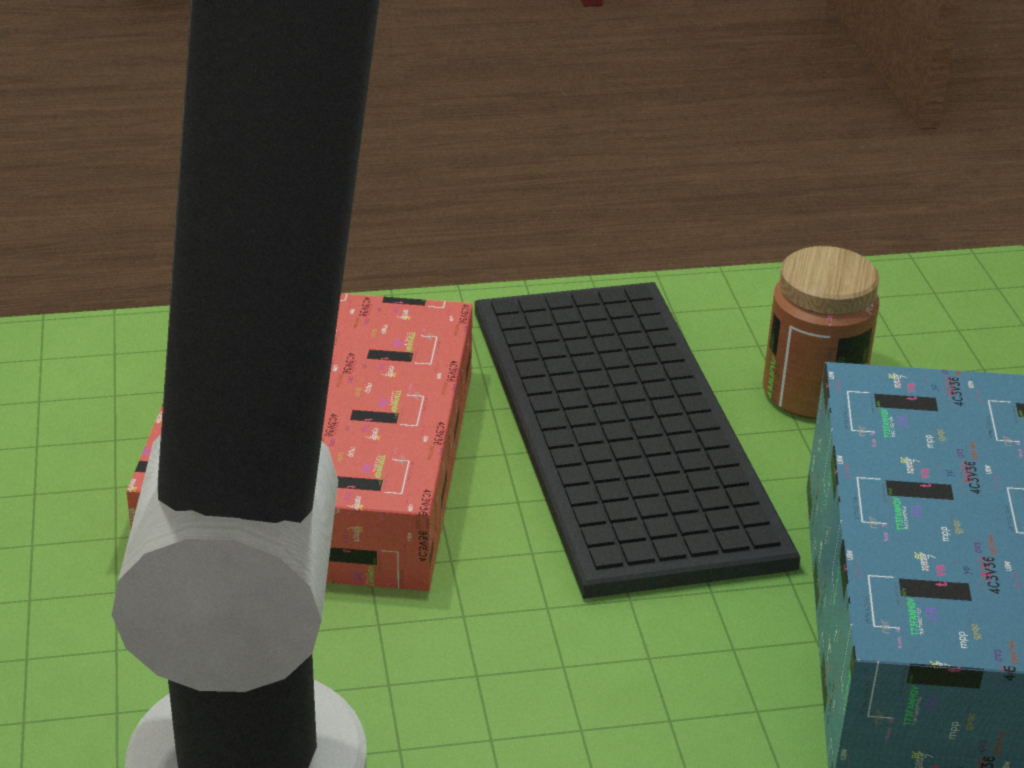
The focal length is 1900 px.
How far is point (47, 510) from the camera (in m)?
1.140
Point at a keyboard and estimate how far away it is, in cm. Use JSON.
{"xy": [630, 442], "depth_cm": 118.2}
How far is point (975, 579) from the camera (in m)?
0.965
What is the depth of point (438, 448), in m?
1.105
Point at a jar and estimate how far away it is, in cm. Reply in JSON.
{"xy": [818, 323], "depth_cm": 118.7}
